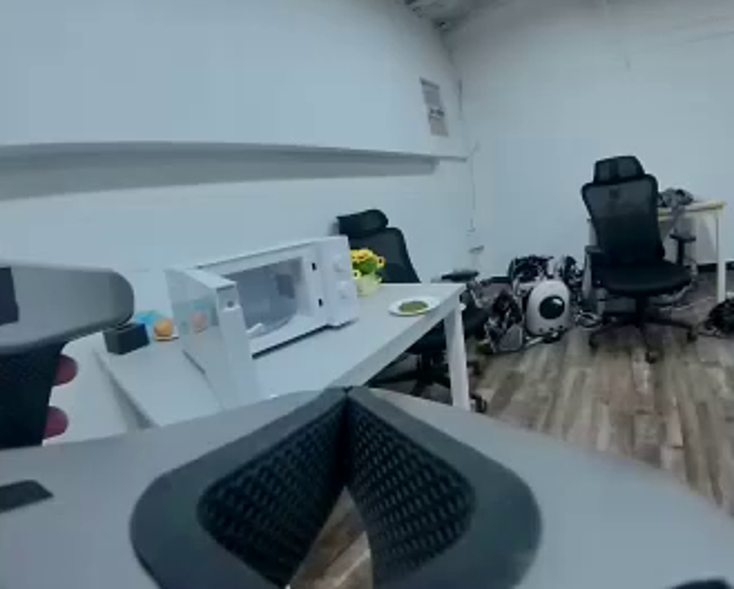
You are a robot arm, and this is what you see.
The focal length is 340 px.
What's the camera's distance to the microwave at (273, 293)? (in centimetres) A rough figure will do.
108 centimetres from the camera.
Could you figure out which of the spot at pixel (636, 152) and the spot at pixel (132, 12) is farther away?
That's the spot at pixel (636, 152).
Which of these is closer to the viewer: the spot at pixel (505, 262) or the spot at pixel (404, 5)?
The spot at pixel (404, 5) is closer.
